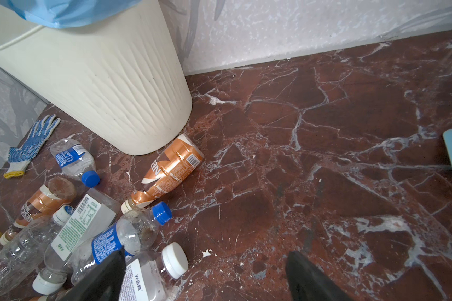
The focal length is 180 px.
**If a tool sweeps the blue-capped bottle at (134, 232) rightward in the camera image, does the blue-capped bottle at (134, 232) get closer to the white-capped bottle at (8, 268)?**
No.

**Assuming they are the same real size, which would fill more of this camera's frame, the blue-capped bottle at (134, 232) or the blue label at (69, 155)?**
The blue-capped bottle.

**In a horizontally flipped copy of this photo, which side of the blue-capped bottle at (134, 232) would the white-capped bottle at (8, 268) be on: left or right?**
Right.

**If a torch held at the camera lights two identical objects, which ends up lit more strongly, the blue label at (69, 155) or the blue-capped bottle at (134, 232)?**
The blue-capped bottle.

